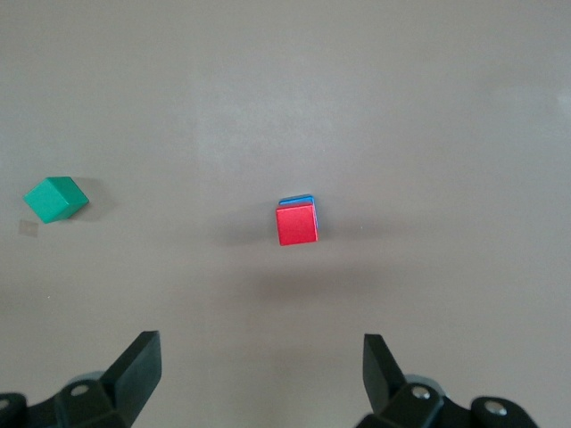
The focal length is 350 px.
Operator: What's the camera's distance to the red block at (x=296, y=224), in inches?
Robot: 17.6 in
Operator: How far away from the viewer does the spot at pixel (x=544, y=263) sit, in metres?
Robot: 0.548 m
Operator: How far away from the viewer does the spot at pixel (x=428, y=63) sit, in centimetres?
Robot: 50.6 cm
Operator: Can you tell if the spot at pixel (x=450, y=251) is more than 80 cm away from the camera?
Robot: No
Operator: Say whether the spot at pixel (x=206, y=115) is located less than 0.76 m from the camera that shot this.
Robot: Yes
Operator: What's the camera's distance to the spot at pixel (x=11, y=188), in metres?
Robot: 0.537 m
